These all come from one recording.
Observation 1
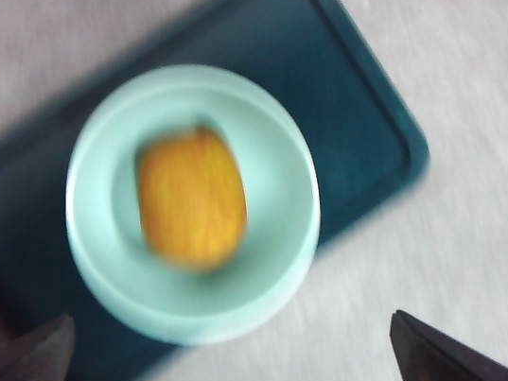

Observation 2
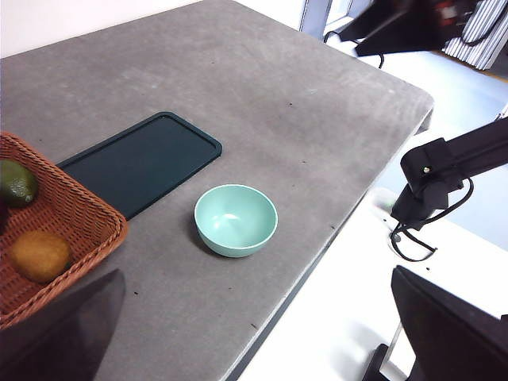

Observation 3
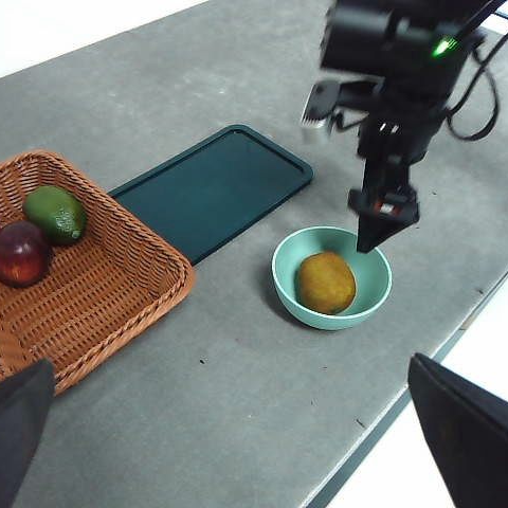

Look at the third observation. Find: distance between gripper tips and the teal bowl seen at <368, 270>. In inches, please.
Approx. 16.6 in

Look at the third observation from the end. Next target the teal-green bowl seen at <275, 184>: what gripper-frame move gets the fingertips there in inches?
Right: 0.9 in, up: 0.2 in, forward: 5.3 in

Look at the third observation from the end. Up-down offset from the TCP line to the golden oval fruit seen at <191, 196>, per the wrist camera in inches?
Up: 0.2 in

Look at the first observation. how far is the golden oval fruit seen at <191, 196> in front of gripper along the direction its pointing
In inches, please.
Approx. 4.3 in

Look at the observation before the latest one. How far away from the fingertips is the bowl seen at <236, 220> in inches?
Approx. 17.7 in

